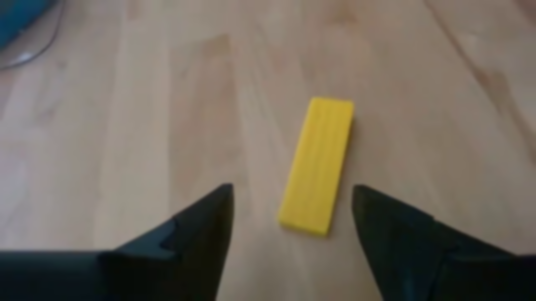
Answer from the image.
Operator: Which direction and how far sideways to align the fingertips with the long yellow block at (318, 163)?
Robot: 1.4 cm right
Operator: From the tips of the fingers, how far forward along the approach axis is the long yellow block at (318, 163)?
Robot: ~2.9 cm
